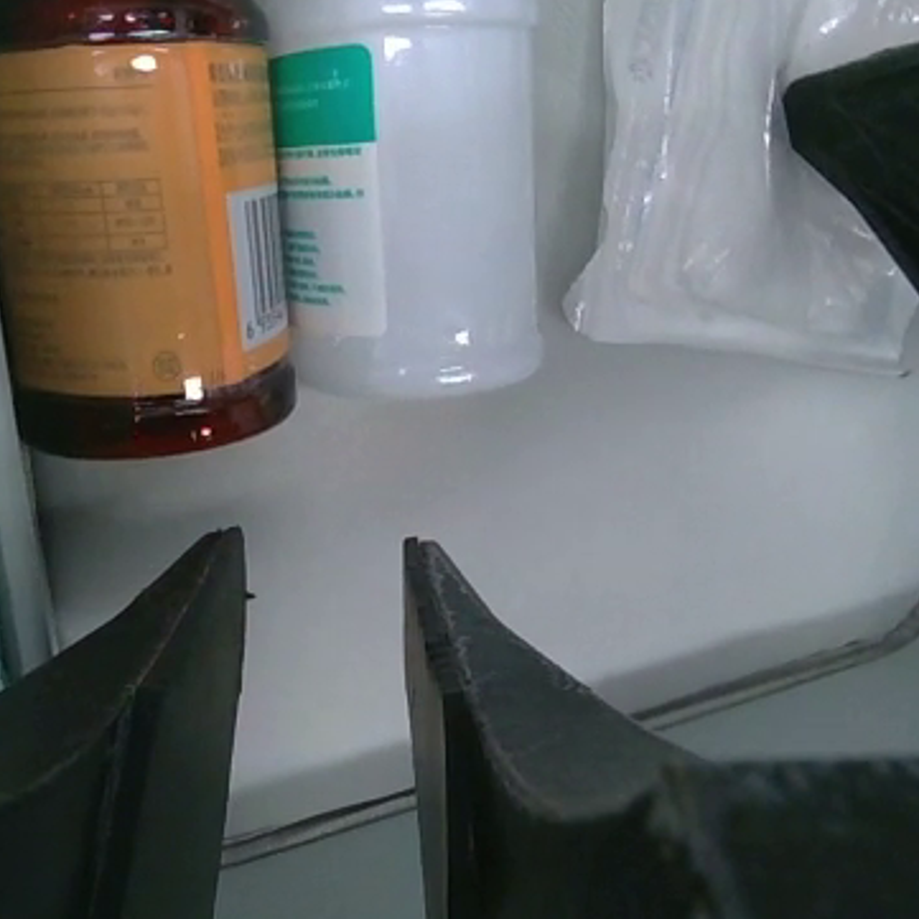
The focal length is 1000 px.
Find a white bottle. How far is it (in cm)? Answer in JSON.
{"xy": [400, 16], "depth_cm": 14.5}
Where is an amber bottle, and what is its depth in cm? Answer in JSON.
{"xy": [113, 34], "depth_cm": 13.0}
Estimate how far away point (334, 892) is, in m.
0.20
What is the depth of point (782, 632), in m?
0.26
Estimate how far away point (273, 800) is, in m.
0.21
